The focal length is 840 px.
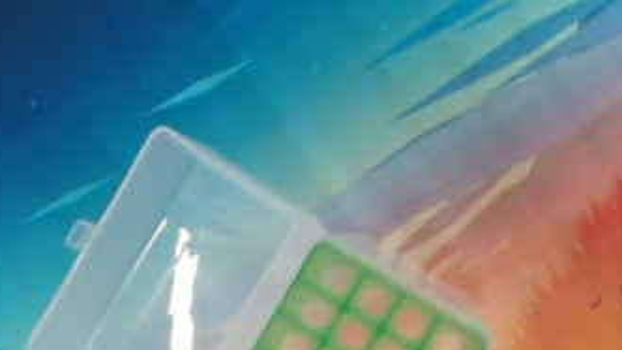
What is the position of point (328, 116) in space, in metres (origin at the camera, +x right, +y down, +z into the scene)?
(0.010, -0.033, 0.486)

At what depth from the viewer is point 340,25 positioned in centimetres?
48.6

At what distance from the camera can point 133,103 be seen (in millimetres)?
504

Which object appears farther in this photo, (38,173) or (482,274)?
(38,173)

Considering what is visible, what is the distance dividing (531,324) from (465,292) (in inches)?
1.62

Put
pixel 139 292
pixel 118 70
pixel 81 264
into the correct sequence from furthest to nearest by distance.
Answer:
pixel 118 70
pixel 139 292
pixel 81 264

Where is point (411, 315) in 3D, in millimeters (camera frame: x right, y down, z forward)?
(41, 58, 346)

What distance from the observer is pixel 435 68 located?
1.565 ft

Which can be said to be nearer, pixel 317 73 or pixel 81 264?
pixel 81 264

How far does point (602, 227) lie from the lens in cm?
46.1

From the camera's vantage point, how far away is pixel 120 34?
0.506 m

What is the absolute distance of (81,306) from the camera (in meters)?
0.425

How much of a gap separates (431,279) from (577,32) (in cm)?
16.2

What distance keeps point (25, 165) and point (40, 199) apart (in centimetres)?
2.1

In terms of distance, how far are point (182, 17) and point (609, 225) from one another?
0.271 m

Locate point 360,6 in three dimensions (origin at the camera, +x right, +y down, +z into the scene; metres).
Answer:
(0.028, -0.096, 0.484)

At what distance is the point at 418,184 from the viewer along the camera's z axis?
0.478 metres

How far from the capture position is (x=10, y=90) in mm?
516

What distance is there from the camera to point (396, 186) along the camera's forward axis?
480 millimetres

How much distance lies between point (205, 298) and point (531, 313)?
0.187 meters

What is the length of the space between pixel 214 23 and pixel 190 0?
0.019 metres

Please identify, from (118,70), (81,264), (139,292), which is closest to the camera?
(81,264)

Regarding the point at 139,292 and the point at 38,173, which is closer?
the point at 139,292
